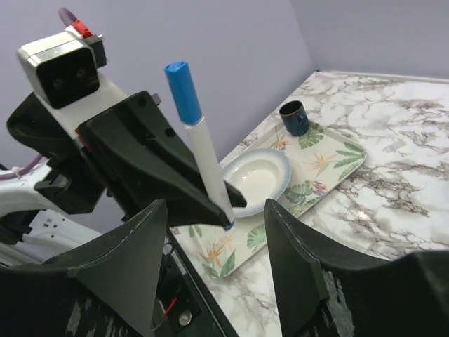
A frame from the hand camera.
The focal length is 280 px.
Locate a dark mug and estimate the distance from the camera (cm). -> [295, 117], 70.8cm
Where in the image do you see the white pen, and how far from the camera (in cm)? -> [209, 172], 16.7cm
